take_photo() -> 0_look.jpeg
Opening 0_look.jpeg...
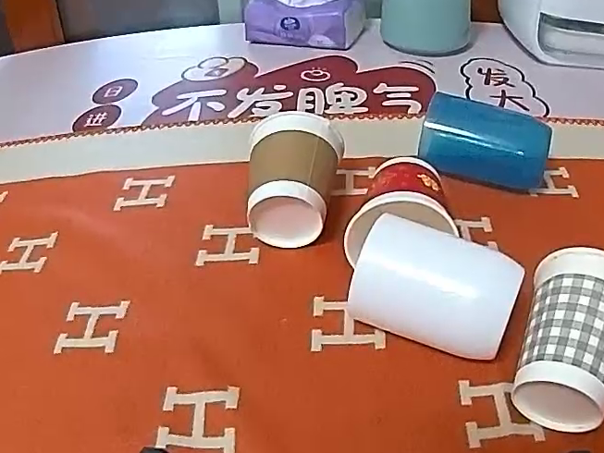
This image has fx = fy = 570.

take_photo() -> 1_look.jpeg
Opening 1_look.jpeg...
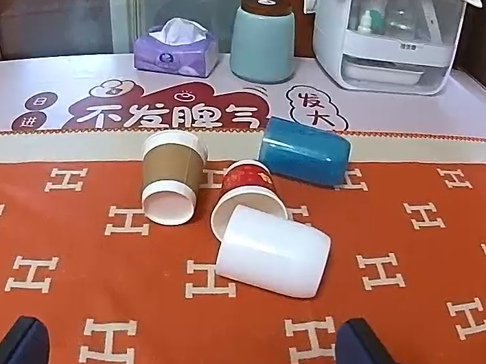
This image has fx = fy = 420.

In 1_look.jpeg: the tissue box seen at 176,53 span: 5.9 inches
